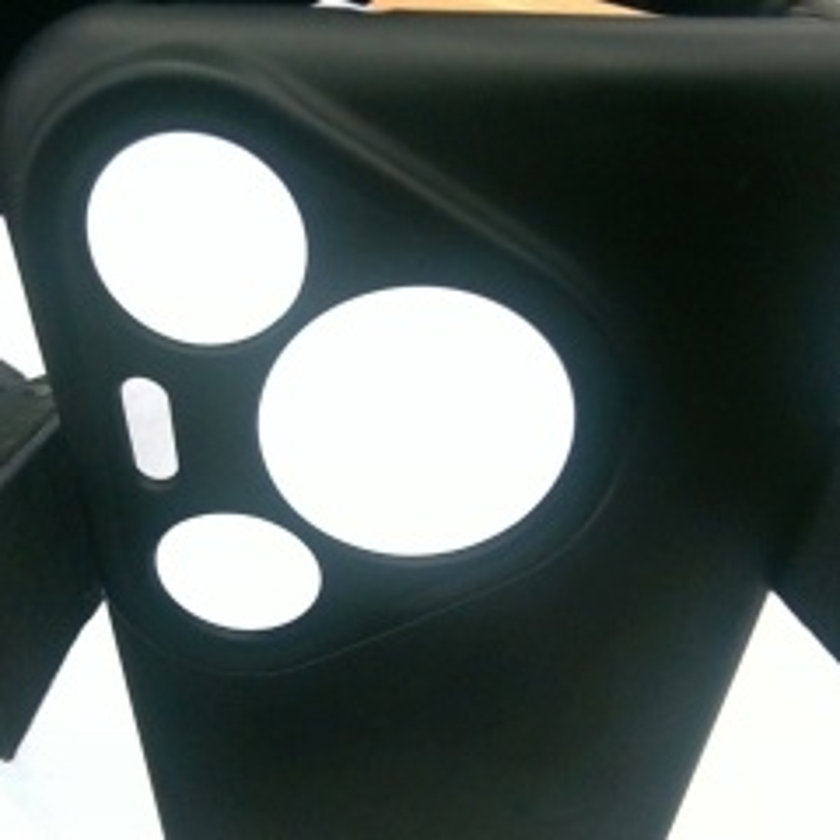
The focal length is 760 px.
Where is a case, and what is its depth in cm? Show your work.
Position in the image: (470, 435)
Opposite edges: (61, 421), (838, 421)
Apparent size = 838 - 61 = 777 px
Actual size ≈ 7.8 cm
Depth = focal length * actual size / apparent size = 760 * 7.8 / 777 = 7.6 cm
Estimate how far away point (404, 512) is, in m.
0.079
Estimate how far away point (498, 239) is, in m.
0.066
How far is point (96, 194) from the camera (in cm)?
6.4
